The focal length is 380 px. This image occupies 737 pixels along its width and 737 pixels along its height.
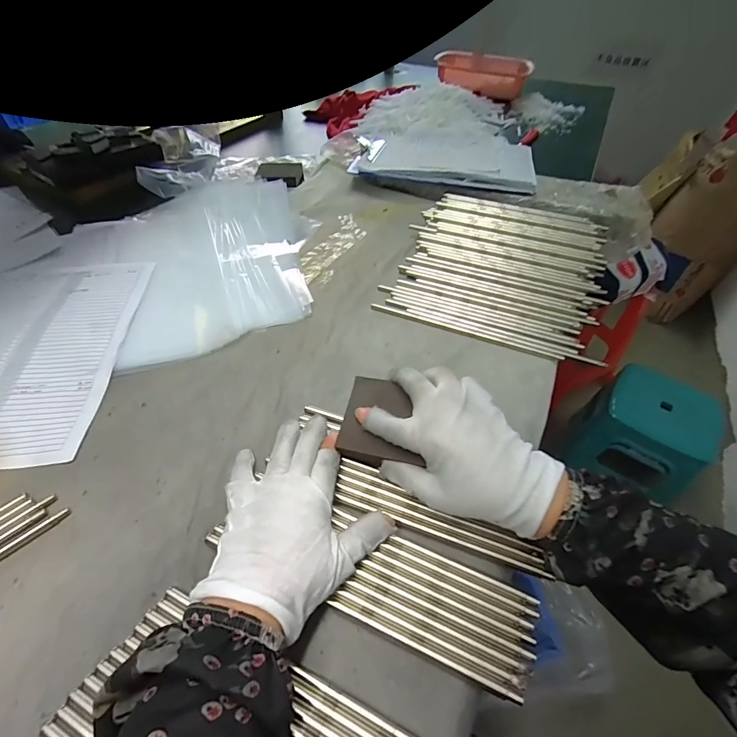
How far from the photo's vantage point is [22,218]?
1.994ft

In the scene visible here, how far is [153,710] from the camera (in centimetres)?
17.3

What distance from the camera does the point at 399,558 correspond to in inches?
10.80

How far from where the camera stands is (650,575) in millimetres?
228

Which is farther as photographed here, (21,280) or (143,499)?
(21,280)

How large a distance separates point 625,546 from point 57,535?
1.280 feet

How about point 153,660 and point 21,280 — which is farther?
point 21,280

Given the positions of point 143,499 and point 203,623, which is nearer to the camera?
point 203,623

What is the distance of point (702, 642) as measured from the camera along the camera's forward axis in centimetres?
22.1

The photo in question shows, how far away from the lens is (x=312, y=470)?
0.972 ft

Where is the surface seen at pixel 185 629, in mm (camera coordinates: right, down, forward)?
(-95, 134, 197)

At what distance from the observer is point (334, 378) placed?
0.393 meters

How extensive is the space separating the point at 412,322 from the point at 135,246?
416 millimetres

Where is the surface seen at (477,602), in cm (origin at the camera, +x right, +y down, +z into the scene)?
(7.3, 15.7, 25.6)

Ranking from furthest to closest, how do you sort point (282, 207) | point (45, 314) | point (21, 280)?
1. point (282, 207)
2. point (21, 280)
3. point (45, 314)

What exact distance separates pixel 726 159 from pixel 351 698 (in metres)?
1.977

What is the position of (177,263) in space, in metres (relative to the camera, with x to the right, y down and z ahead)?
(-0.258, -0.143, 0.516)

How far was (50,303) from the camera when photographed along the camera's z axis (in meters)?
0.457

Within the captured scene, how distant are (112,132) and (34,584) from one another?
76.9 cm

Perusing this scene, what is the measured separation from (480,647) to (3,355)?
0.515 m

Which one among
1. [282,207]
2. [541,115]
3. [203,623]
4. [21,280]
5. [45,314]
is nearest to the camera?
[203,623]

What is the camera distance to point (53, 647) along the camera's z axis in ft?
0.794

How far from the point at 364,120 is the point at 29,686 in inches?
44.37
